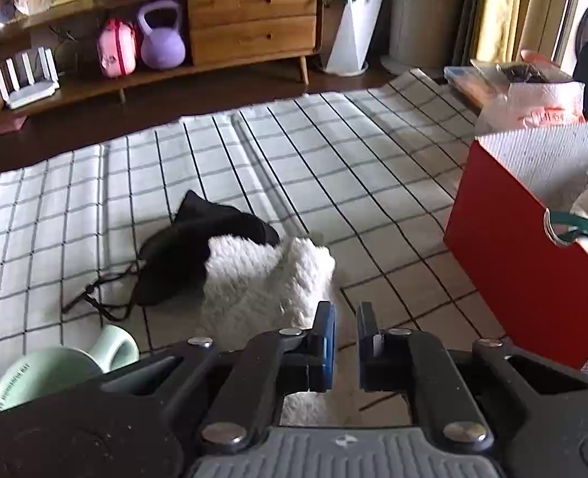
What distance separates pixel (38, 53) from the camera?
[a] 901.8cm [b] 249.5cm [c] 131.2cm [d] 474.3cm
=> c
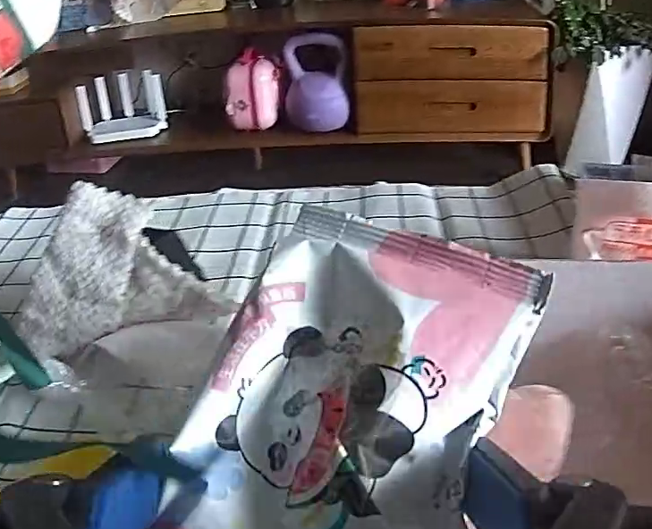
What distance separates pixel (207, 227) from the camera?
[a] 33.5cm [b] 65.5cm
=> b
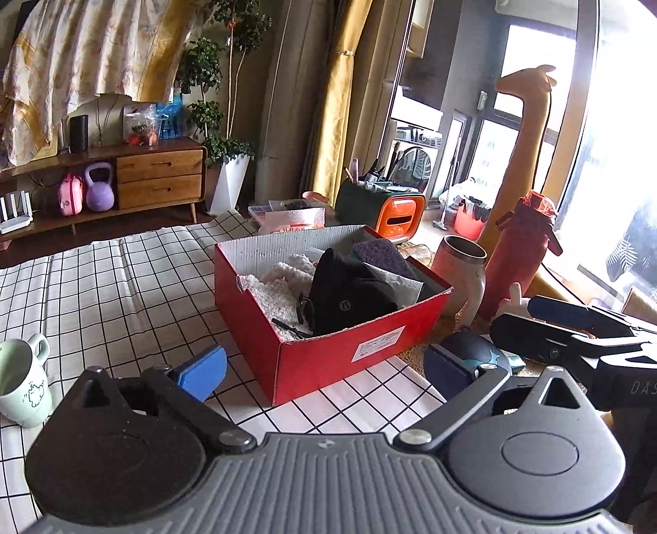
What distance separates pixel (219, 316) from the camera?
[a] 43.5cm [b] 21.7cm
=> a
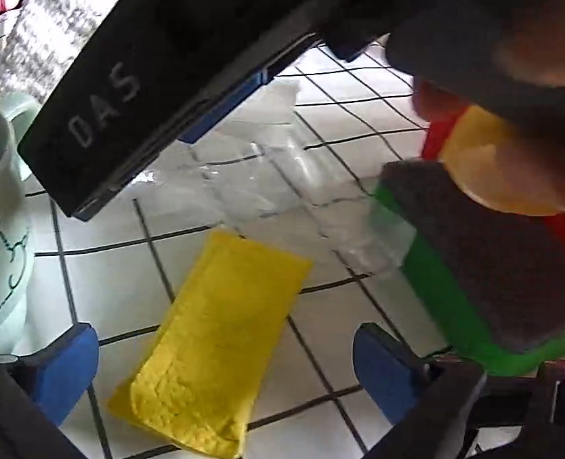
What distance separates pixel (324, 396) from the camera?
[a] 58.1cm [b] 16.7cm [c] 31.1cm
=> b
